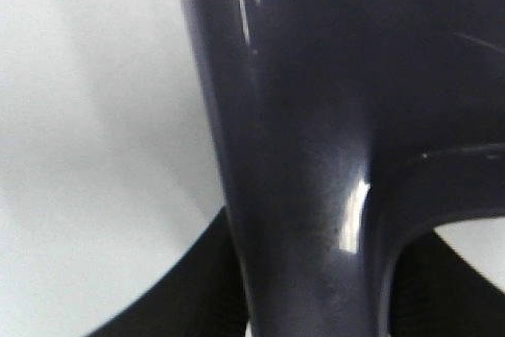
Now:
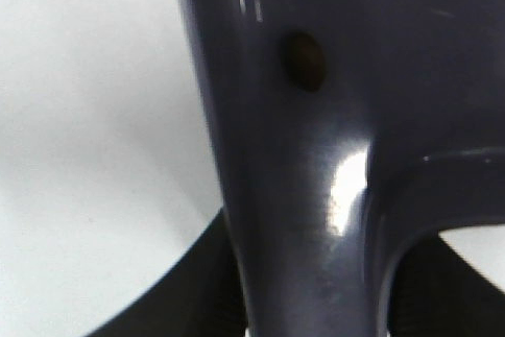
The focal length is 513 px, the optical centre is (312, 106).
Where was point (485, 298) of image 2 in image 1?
on the gripper
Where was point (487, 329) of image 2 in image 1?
on the gripper
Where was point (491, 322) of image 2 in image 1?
on the gripper
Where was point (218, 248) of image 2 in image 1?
on the gripper
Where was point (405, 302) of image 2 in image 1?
on the gripper
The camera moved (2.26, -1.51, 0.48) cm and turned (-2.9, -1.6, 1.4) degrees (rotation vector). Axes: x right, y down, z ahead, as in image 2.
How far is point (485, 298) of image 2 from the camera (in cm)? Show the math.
In image 1: it moves with the camera, so can't triangulate
Depth ≈ 7.9 cm
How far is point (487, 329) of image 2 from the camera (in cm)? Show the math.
In image 1: it moves with the camera, so can't triangulate
Depth ≈ 7.0 cm
